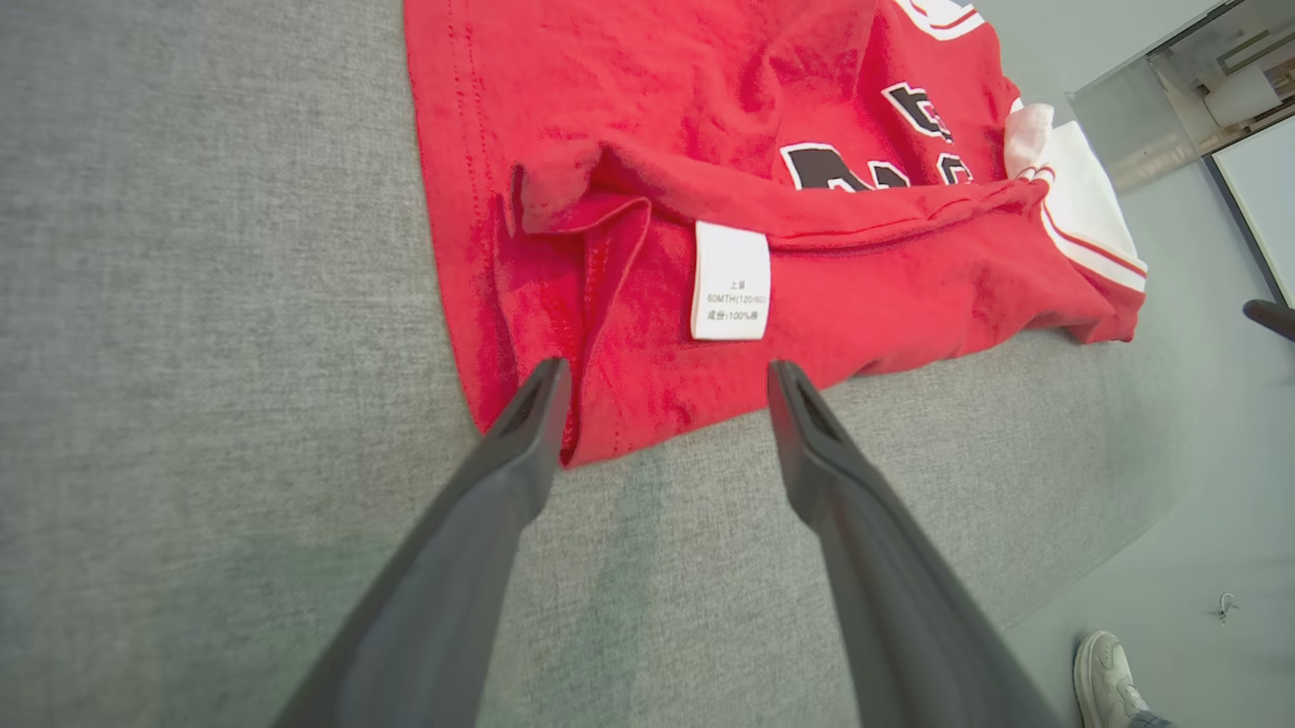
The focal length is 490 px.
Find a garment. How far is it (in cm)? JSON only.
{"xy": [627, 119], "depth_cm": 16.4}
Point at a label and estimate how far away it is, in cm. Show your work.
Location: (730, 286)
Edge pixels: (729, 338), (735, 228)
Apparent span = sqrt((735 - 729)^2 + (338 - 228)^2) = 110 px
Physical span ≈ 3.2 cm
Distance from the camera = focal length * physical span / apparent span = 490 * 3.2 / 110 = 14.3 cm
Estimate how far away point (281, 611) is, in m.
0.098
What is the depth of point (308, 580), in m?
0.101
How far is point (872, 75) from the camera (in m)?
0.229
